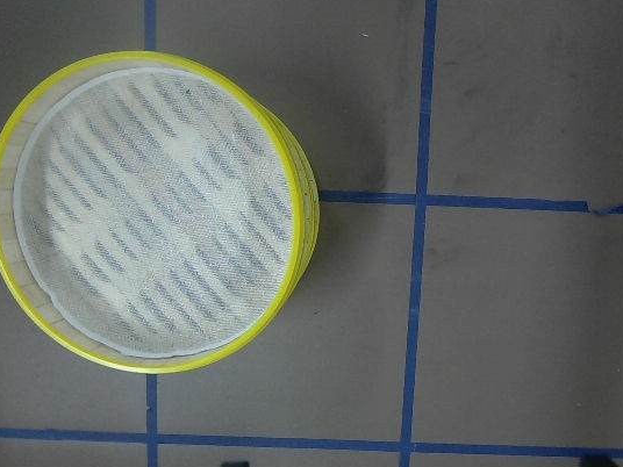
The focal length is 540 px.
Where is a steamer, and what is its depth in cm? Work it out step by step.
Position in the image: (301, 189)
Endpoints: (158, 52), (158, 373)
Size in the image = 373 - 52 = 321 px
Real size: about 21.9 cm
Depth = focal length * real size / size in the image = 540 * 21.9 / 321 = 36.8 cm
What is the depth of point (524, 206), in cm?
49.1
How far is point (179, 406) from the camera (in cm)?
51.5
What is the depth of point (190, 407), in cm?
51.6
